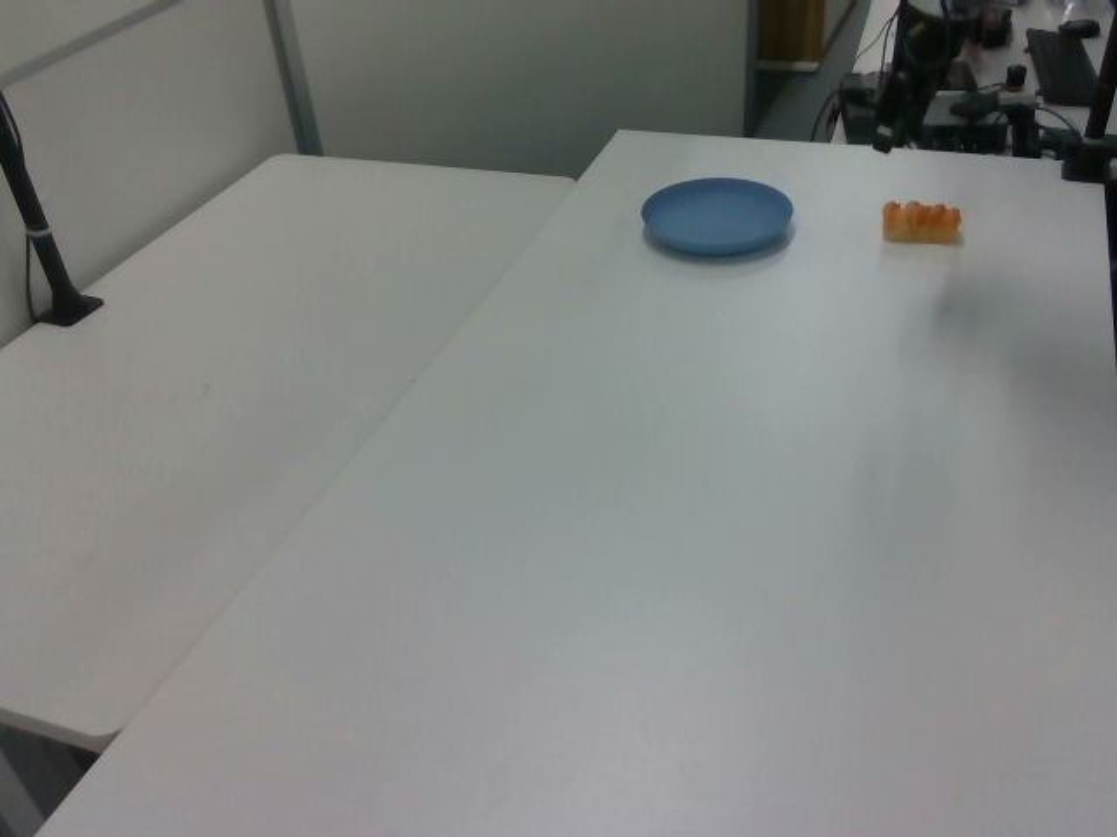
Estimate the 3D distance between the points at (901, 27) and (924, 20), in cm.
3.3
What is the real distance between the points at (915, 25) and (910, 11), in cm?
2.2
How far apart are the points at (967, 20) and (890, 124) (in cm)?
13.7
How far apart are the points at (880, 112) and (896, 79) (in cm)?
4.1
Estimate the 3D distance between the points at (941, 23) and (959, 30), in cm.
2.2
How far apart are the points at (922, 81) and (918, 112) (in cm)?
9.3
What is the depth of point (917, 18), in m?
1.193
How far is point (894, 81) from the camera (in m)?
1.212
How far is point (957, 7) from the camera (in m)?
1.161
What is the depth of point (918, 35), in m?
1.199
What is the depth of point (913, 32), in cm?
120.2
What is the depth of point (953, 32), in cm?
118.8
